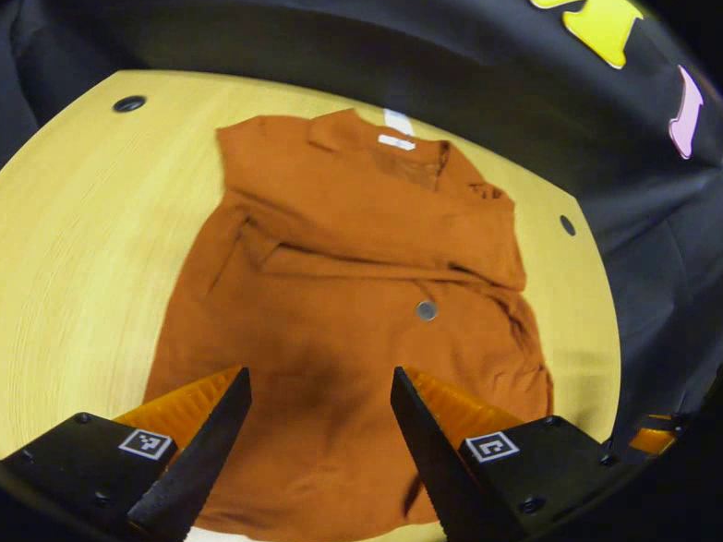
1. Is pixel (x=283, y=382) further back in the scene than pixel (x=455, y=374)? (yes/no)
no
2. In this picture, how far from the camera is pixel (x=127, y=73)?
28.6 cm
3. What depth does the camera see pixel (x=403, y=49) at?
27.8 cm
